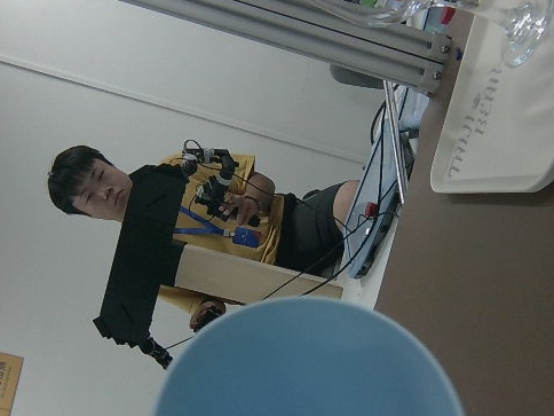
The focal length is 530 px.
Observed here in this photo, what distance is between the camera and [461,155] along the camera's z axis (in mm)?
519

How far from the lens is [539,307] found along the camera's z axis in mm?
341

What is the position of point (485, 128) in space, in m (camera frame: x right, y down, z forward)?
(0.188, -0.071, 0.486)

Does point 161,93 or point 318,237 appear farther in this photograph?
point 161,93

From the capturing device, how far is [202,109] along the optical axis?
2.453 m

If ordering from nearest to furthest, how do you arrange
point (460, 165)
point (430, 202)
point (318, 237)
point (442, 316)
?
point (442, 316), point (460, 165), point (430, 202), point (318, 237)

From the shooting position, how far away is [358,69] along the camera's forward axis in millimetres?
643

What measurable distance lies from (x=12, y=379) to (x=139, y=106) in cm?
135.3

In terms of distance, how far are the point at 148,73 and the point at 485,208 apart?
86.43 inches

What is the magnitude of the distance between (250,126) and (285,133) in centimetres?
16.9

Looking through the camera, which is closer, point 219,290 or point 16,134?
point 219,290

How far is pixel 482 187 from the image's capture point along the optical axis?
0.442 m

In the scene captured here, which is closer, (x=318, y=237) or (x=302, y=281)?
(x=302, y=281)

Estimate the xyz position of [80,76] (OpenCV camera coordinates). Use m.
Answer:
(-0.872, -0.584, 2.382)

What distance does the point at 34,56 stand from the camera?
2360 mm

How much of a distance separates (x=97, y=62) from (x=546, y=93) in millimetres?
2298

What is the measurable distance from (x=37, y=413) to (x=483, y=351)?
2457mm

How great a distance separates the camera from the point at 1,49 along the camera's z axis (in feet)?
7.688

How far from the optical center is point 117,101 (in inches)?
94.72

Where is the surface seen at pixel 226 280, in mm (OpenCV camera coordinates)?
(-119, 169, 1239)

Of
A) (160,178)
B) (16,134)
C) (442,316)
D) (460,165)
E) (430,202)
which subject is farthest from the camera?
(16,134)

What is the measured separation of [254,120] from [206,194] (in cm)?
115.5

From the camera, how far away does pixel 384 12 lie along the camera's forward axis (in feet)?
1.449
